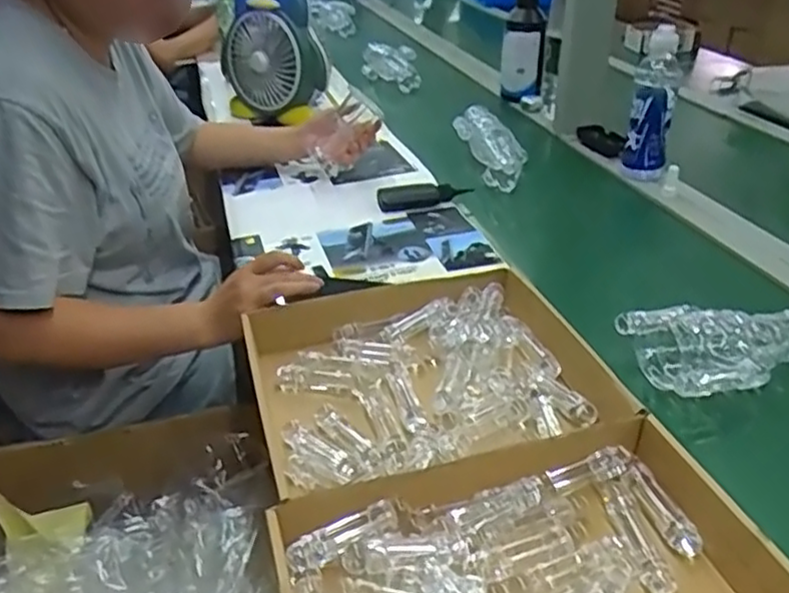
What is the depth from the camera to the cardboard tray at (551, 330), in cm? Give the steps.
Edges: (278, 494), (646, 408)
True size across the view ≈ 37.1 cm
Size in the image = √((646 − 278)² + (494 − 408)²) = 378 px
Focal length ≈ 700 px
Depth = focal length × true size / size in the image = 700 × 37.1 / 378 = 68.7 cm
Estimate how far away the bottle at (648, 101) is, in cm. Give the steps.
Edges: (668, 24), (639, 180)
True size across the view ≈ 25.3 cm
Size in the image = √((668 − 639)² + (180 − 24)²) = 159 px
Depth = focal length × true size / size in the image = 700 × 25.3 / 159 = 111.4 cm
